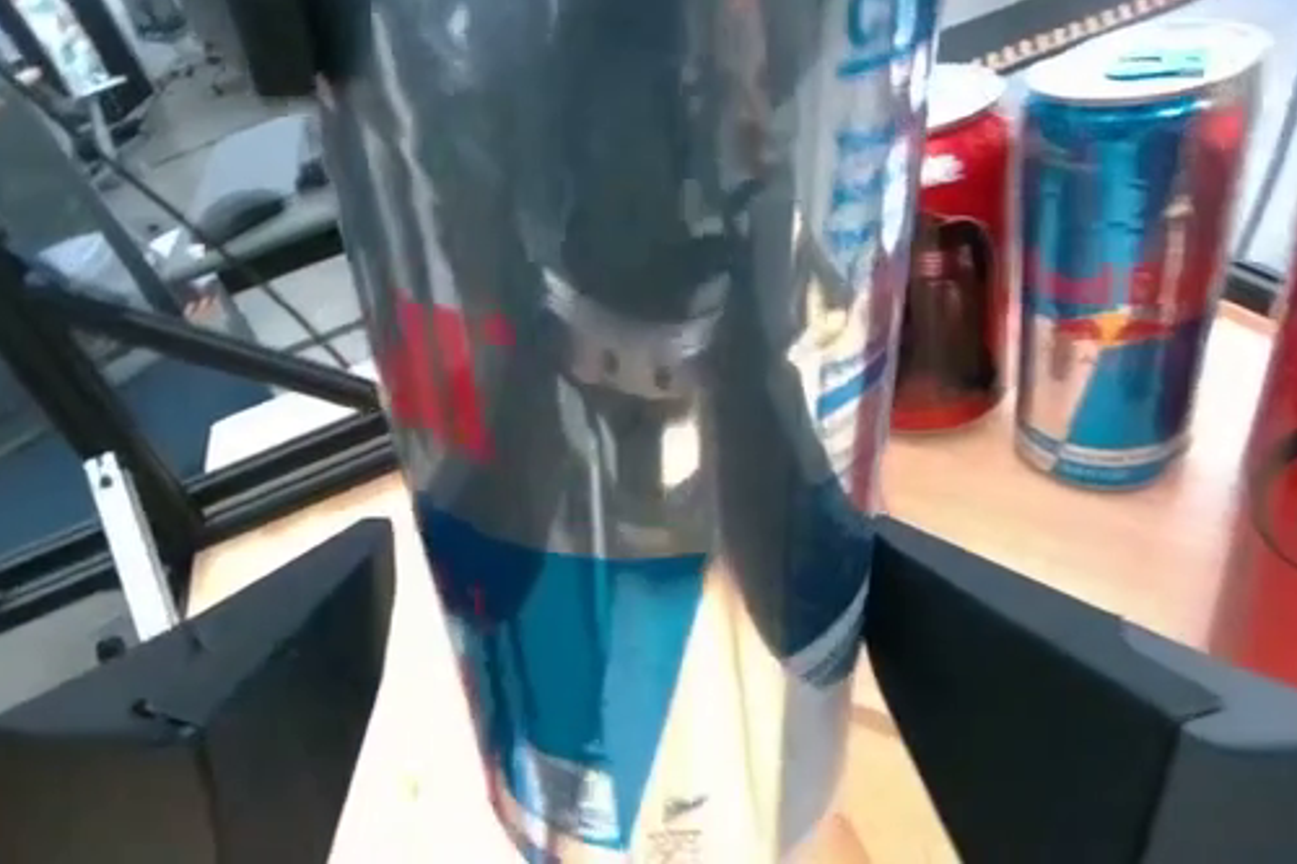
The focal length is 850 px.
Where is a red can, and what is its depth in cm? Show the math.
Location: (953, 333)
Endpoints: (945, 426), (979, 69)
Apparent size = √((979 − 945)² + (426 − 69)²) = 359 px
Physical size ≈ 12.4 cm
Distance = focal length × physical size / apparent size = 850 × 12.4 / 359 = 29.4 cm
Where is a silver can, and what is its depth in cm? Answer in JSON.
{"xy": [623, 115], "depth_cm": 5.1}
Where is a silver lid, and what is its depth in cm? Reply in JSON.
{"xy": [1166, 58], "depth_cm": 22.2}
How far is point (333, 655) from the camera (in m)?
0.084
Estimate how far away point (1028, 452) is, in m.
0.296
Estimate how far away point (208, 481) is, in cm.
68.2
